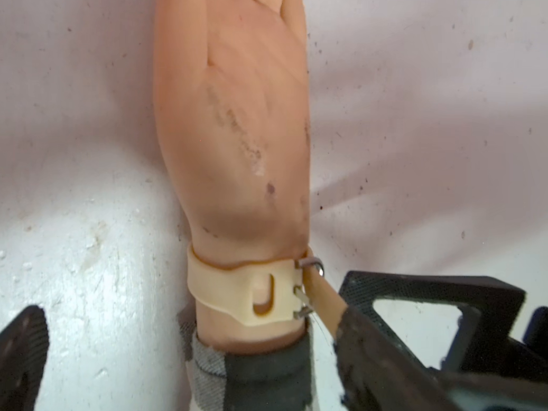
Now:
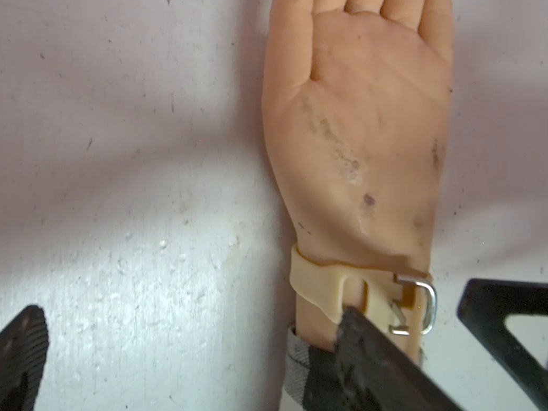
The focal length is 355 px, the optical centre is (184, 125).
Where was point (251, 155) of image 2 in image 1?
[105, 149]
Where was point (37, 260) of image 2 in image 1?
out of view
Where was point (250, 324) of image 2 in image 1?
[122, 326]
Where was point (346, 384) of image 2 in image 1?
on the gripper
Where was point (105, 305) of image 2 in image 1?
out of view
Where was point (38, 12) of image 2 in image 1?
out of view
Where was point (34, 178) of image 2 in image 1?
out of view
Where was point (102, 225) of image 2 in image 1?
out of view
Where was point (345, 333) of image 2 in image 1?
on the gripper
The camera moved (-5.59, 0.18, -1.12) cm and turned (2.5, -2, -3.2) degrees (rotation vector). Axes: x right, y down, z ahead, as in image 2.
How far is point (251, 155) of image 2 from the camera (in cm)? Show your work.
Same point in image 1: (105, 149)
Lens distortion: small
With the camera's turn undone = (105, 149) rotated by (-2.5, 2, 3.2) degrees = (116, 160)
Parallax in x = 116 - 251 = -135 px
Pixels from centre = 116 - 184 = -68 px
Depth = (focal length * move right - pixels from centre * move ahead) / parallax = (355 * (-5.59) - (-68) * (-1.12)) / (-135) = (-1984.45 - 76.16) / (-135) = -2060.61 / (-135) = 15.3 cm
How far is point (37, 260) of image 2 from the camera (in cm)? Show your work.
Same point in image 1: out of view, so can't triangulate
Estimated depth ≈ 12.1 cm
